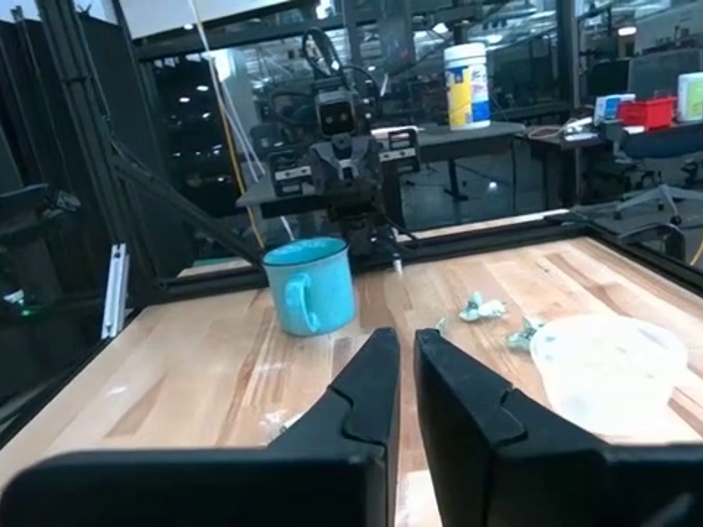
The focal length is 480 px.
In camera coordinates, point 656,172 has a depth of 3219 mm.
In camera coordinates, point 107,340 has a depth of 664 mm.
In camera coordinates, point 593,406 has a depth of 325 mm.
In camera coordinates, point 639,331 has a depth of 367 mm.
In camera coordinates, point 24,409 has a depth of 512 mm.
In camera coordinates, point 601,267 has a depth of 620 mm.
